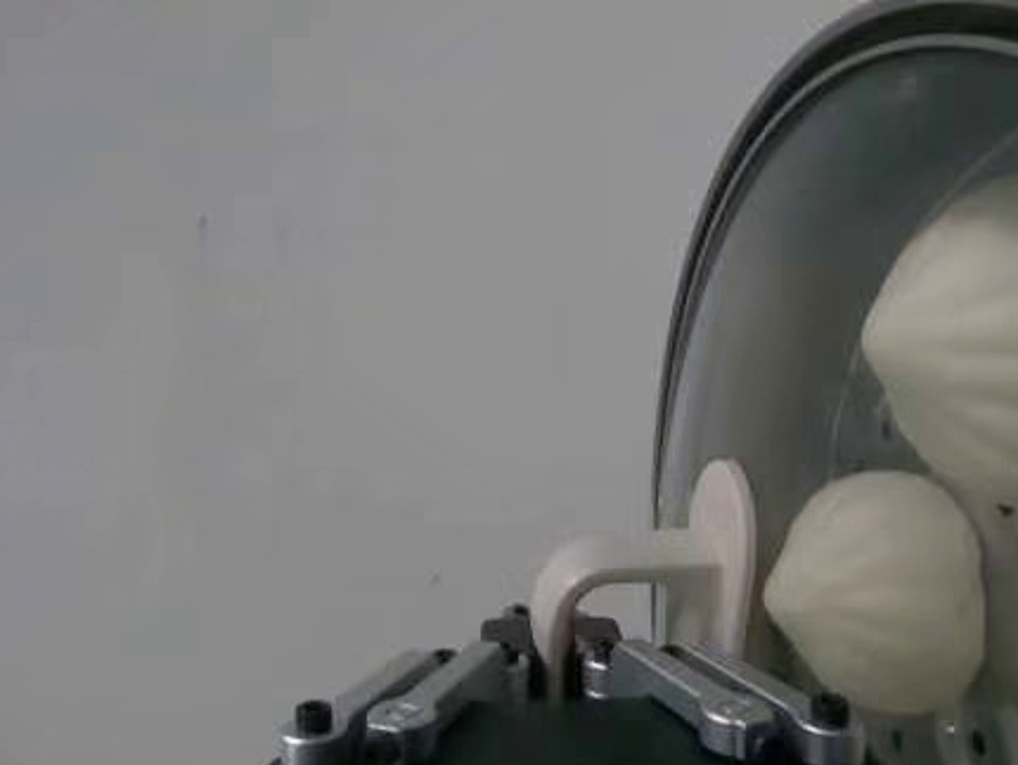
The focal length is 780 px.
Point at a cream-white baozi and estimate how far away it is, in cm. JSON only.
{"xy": [874, 586], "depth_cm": 22.3}
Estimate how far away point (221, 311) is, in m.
0.484
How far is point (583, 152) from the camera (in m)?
0.473
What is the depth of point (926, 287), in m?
0.174
